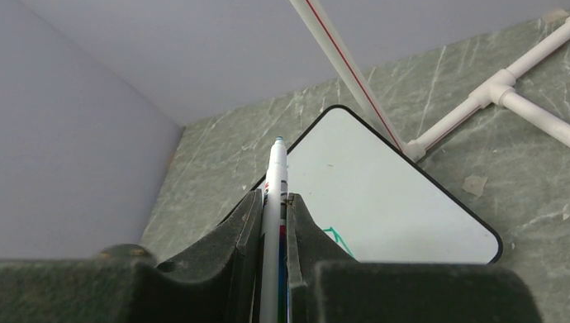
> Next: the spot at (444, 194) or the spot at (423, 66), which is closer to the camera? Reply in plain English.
The spot at (444, 194) is nearer.
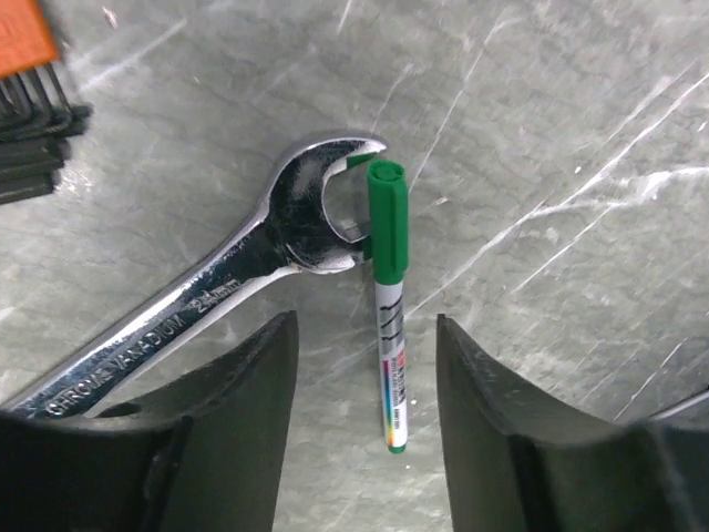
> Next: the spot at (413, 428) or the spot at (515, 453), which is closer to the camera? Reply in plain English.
The spot at (515, 453) is nearer.
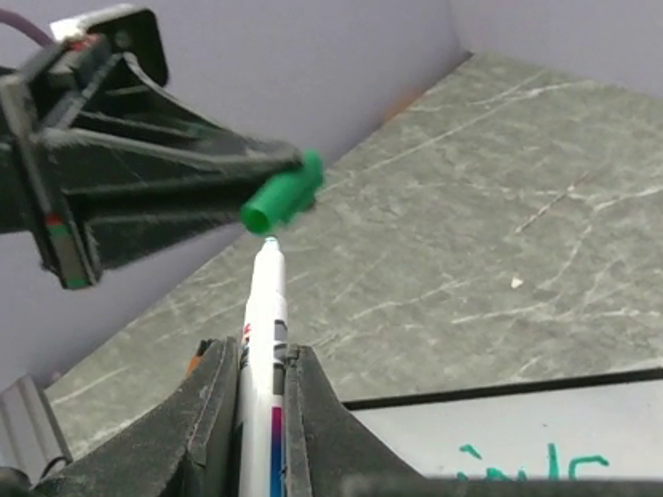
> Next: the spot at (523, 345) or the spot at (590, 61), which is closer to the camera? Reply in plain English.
The spot at (523, 345) is nearer.
